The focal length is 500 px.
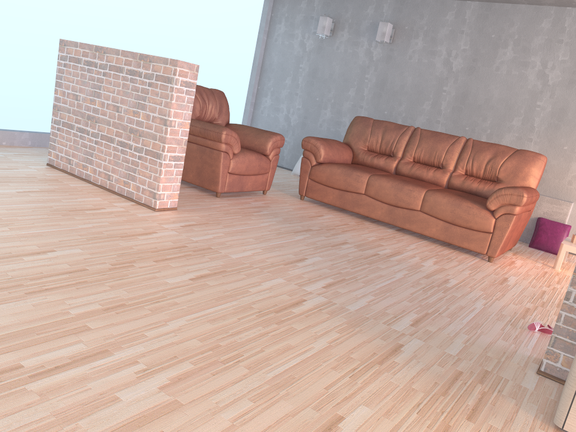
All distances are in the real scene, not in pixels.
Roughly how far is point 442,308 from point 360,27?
4.75 meters

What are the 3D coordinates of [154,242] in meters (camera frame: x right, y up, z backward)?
(-0.78, -0.15, -2.90)

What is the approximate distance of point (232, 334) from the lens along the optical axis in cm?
199

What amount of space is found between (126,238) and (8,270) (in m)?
0.78

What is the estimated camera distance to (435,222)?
4363mm

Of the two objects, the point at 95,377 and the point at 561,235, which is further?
the point at 561,235

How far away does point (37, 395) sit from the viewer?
4.60 feet

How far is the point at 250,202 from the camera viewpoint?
451cm

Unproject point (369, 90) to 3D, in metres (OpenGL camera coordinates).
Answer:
(1.06, 1.64, -6.49)

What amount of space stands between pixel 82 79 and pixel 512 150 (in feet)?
12.7

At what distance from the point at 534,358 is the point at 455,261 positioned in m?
1.62

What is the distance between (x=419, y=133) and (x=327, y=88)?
2040 mm

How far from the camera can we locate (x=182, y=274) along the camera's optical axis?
2496 mm

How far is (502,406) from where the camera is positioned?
1.87 meters

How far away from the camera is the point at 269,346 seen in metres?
1.96

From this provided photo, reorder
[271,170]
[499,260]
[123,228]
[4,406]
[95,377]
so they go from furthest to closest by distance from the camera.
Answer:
[271,170]
[499,260]
[123,228]
[95,377]
[4,406]

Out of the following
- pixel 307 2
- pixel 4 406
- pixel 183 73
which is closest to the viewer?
pixel 4 406

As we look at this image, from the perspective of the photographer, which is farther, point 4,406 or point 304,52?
point 304,52

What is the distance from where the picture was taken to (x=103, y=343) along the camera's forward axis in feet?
5.67

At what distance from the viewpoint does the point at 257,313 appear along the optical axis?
7.33ft

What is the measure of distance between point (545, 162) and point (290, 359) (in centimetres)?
377

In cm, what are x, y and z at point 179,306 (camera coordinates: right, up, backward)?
(-47, -39, -213)

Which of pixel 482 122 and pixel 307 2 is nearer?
pixel 482 122
